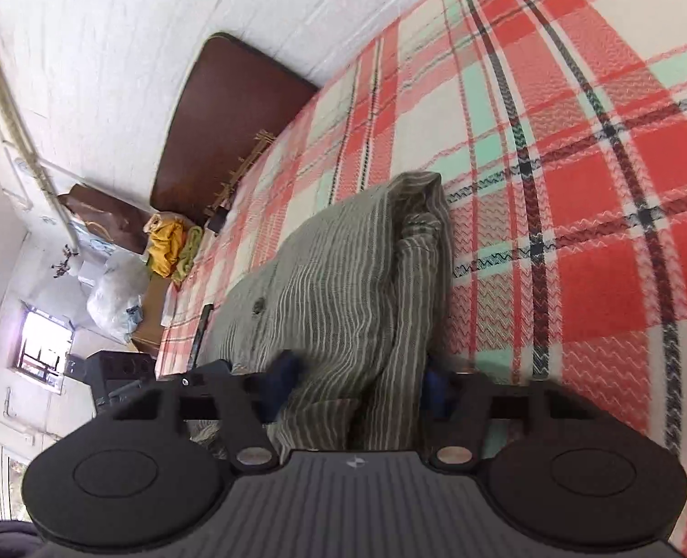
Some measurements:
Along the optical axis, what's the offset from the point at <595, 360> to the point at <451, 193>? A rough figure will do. The camera's distance to the point at <451, 193> is greater than its distance to the point at <595, 360> by 10 cm.
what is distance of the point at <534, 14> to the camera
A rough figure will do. From where the picture was taken, the point at <534, 14> is about 17 cm away.
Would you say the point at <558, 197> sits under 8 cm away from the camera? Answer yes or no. no
